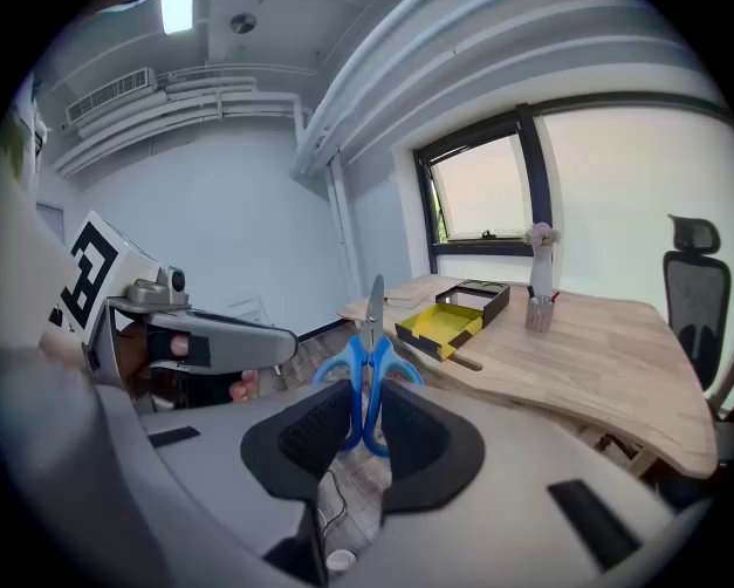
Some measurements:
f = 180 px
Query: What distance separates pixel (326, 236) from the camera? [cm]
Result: 212 centimetres
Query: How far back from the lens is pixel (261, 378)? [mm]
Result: 1549 millimetres
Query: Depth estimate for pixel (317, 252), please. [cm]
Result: 210 centimetres
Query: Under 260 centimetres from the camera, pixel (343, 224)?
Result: yes
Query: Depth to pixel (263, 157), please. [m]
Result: 1.57 metres
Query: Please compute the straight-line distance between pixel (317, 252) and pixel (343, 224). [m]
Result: 0.55 metres
